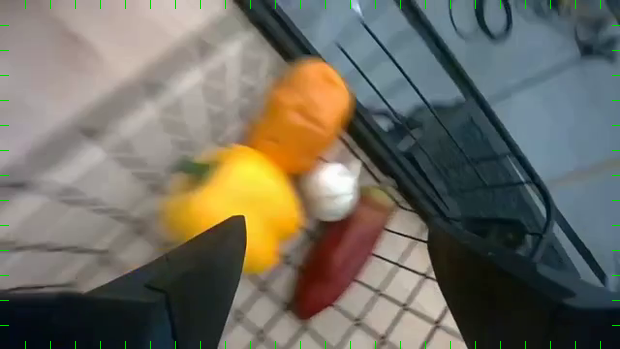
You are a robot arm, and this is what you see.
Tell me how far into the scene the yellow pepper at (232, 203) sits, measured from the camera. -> 17.7 centimeters.
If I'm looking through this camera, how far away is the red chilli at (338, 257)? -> 24.3 centimeters.
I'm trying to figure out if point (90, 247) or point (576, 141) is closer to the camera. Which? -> Point (90, 247).
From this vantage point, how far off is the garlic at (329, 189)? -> 22.6 centimeters.
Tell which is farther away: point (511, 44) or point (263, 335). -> Point (511, 44).
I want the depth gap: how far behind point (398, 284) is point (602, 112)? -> 177.1 centimeters.
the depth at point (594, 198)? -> 196.1 centimeters.
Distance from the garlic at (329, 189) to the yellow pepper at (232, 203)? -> 7.6 centimeters.
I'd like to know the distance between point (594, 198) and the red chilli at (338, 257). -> 246.0 centimeters.
